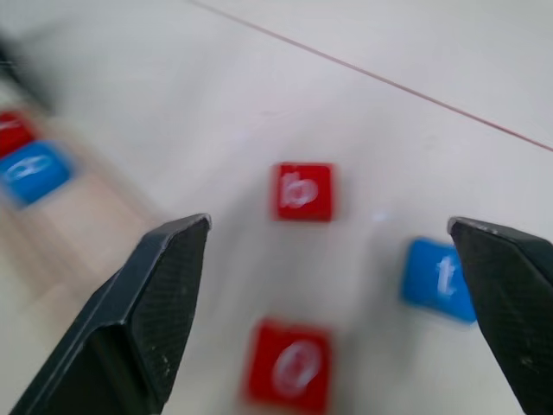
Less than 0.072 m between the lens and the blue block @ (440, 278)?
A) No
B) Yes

A

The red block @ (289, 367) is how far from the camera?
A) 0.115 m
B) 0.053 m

A

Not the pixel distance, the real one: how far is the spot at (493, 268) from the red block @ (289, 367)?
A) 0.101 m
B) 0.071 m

B

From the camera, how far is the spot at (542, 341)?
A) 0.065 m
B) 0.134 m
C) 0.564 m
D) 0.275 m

A

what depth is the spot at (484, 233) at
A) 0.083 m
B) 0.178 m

A

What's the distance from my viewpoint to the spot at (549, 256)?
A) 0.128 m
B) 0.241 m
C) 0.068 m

C

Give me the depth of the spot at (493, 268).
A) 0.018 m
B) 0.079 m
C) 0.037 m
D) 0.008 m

B

